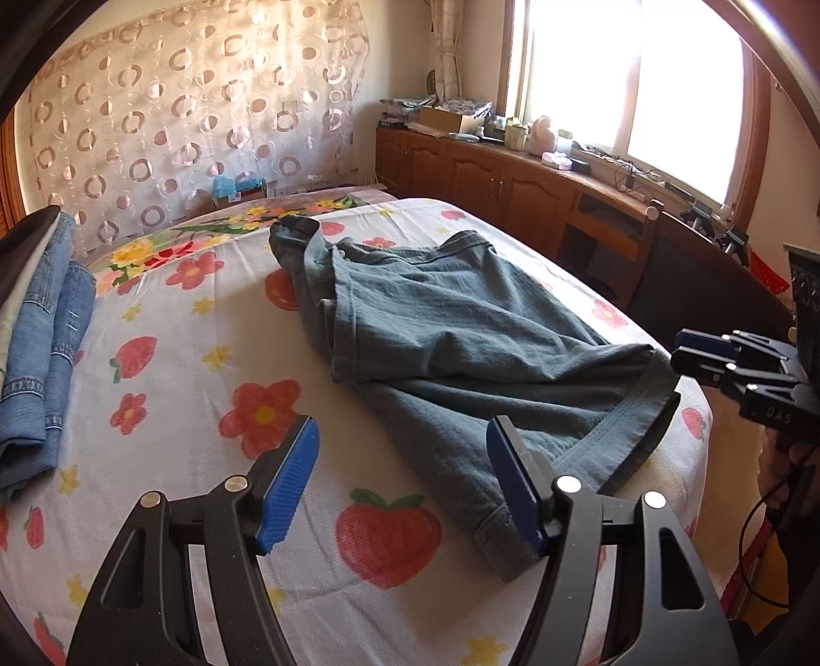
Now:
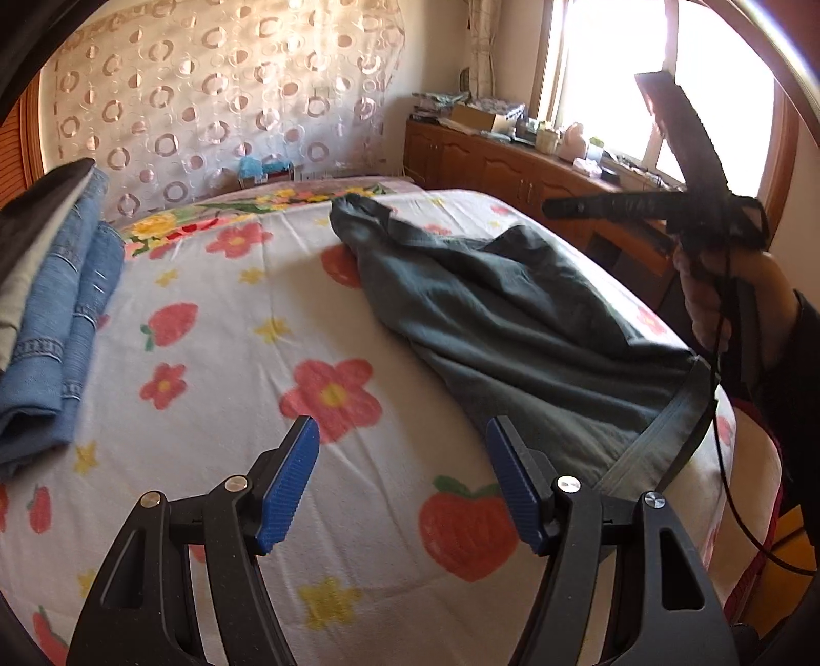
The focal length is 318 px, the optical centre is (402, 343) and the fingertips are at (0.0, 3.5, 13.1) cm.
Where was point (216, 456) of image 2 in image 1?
[169, 473]
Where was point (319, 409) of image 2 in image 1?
[252, 428]
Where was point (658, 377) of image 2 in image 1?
[611, 375]
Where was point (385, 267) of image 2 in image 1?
[317, 289]
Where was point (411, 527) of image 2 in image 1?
[327, 536]
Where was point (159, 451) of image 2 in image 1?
[126, 471]
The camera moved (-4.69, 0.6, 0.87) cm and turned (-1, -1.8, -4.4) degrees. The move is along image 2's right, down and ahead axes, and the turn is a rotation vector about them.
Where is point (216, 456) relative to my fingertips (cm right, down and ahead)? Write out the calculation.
In image 1: (169, 473)
Lens distortion: too large to triangulate
Depth by eye ≈ 14.7 cm
Right of the camera ≈ -10.5 cm
Down from the camera ≈ 6.3 cm
Offset = (right, down, depth) − fingertips = (-10.5, 6.3, 14.7) − (0.0, 3.5, 13.1) = (-10.5, 2.8, 1.6) cm
Between the fingers? no
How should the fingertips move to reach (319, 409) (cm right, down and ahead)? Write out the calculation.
In image 1: (252, 428)
Lens distortion: too large to triangulate
Depth by eye ≈ 18.0 cm
Right of the camera ≈ -4.9 cm
Down from the camera ≈ 3.9 cm
Offset = (right, down, depth) − fingertips = (-4.9, 3.9, 18.0) − (0.0, 3.5, 13.1) = (-4.9, 0.4, 4.9) cm
Between the fingers? no
